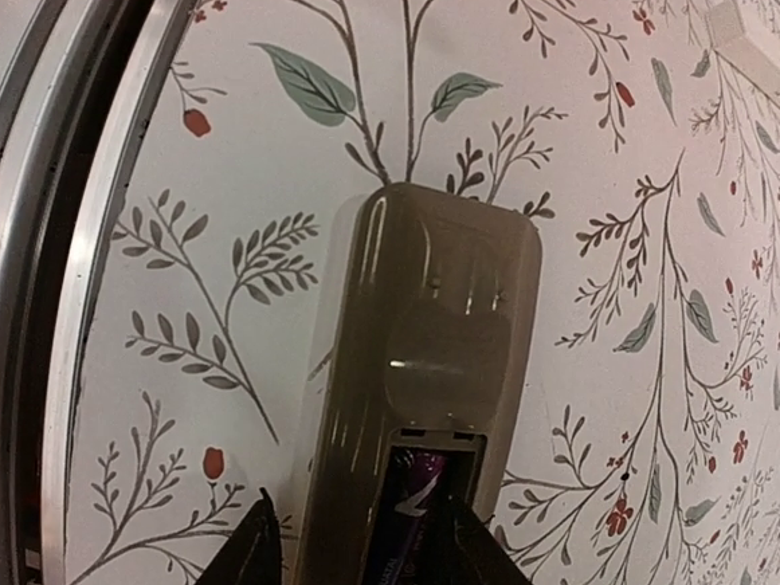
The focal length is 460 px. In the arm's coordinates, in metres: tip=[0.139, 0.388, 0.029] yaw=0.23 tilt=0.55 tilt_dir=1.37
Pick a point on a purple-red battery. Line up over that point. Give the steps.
Purple-red battery: pixel (414, 470)
Spot straight below the gripper: (358, 516)
Offset right in the picture ≈ 0.013 m
Offset up in the picture ≈ 0.010 m
Picture right, in the arm's axes = (cos(yaw), sin(yaw)) = (cos(0.23), sin(0.23)) = (0.974, 0.228)
Picture up, in the arm's axes = (-sin(yaw), cos(yaw)) = (-0.228, 0.974)
Move = offset right × picture right + offset up × picture up = 0.013 × (0.974, 0.228) + 0.010 × (-0.228, 0.974) = (0.010, 0.013) m
Target = tip + move = (0.139, 0.388) + (0.010, 0.013) = (0.149, 0.401) m
Distance to move = √(0.010² + 0.013²) = 0.016 m
Lined up before moving (within 0.02 m)? 0.016 < 0.02, so yes
